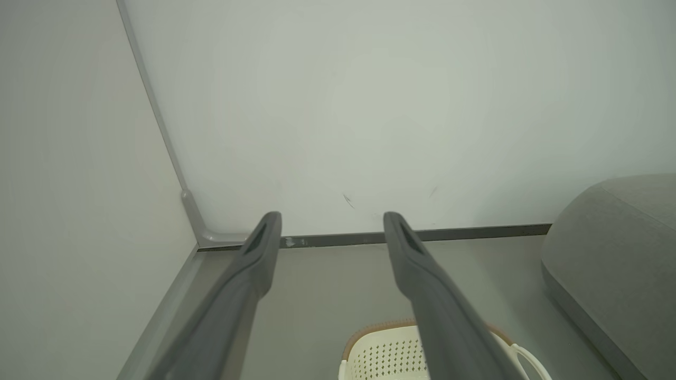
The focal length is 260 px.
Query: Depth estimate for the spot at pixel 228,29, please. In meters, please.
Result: Somewhere near 0.627 m.
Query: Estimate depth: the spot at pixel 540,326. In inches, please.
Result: Looks like 25.3 in.
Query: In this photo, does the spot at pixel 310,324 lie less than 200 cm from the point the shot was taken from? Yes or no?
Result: Yes
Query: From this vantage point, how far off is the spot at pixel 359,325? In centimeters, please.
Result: It's about 67.5 cm away.
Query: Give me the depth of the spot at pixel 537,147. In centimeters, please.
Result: About 77.3 cm.
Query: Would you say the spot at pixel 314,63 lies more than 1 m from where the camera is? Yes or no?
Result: No
